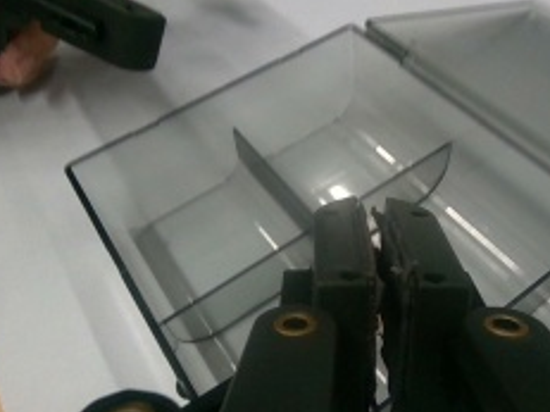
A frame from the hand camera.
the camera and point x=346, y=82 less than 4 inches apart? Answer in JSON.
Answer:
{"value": false}
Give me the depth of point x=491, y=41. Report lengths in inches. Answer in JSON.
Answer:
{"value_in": 10.2}
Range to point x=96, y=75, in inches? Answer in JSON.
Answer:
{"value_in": 11.3}
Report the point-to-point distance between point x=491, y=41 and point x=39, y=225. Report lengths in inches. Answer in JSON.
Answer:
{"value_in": 9.2}
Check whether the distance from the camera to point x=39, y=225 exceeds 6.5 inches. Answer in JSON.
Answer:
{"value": true}
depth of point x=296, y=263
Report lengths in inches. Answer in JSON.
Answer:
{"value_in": 7.1}
